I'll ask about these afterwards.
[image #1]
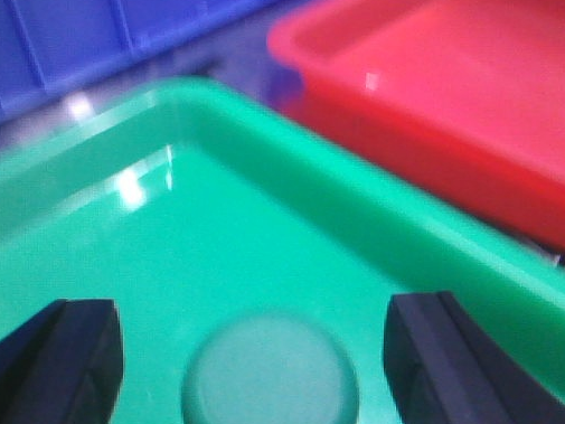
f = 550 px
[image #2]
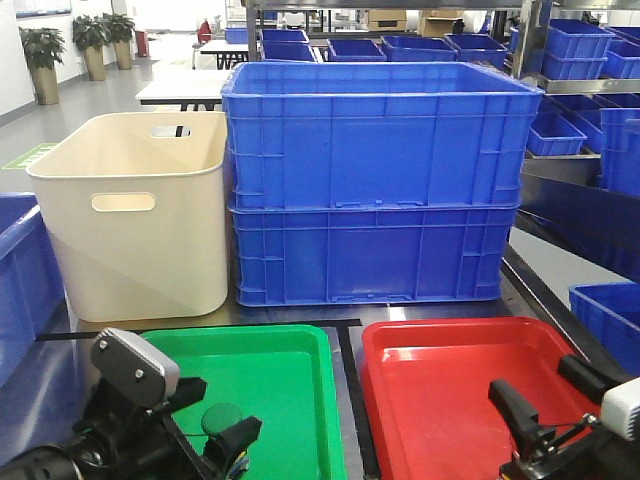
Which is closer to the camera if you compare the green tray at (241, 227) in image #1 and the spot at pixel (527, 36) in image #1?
Looks like the green tray at (241, 227) in image #1.
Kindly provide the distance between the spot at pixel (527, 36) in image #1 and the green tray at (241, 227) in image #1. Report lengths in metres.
Roughly 0.251 meters.
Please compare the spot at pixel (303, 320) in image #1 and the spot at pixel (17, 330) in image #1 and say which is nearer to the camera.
The closer one is the spot at pixel (17, 330) in image #1.
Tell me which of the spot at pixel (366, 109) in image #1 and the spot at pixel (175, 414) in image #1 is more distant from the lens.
The spot at pixel (366, 109) in image #1, it's more distant.
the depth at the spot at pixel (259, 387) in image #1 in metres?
Somewhere near 0.112 meters.
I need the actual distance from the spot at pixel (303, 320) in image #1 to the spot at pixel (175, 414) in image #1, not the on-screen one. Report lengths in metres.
The distance is about 0.096 meters.
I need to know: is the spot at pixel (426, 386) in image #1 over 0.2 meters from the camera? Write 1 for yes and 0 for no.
0
